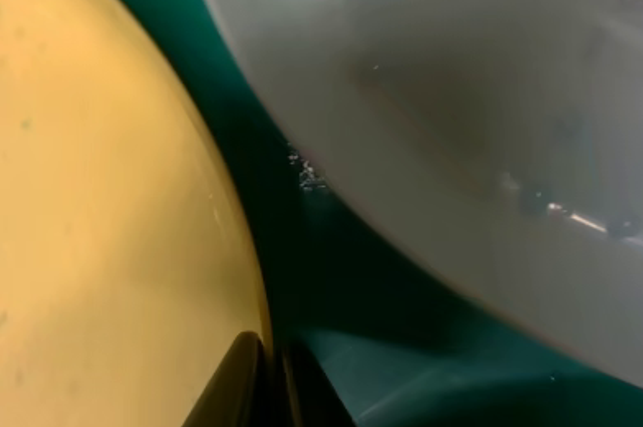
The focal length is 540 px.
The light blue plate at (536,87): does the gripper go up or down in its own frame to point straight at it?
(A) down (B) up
(B) up
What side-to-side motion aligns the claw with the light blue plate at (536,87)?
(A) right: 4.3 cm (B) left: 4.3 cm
(A) right: 4.3 cm
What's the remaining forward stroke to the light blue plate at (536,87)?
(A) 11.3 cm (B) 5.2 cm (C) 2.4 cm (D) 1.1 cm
(D) 1.1 cm
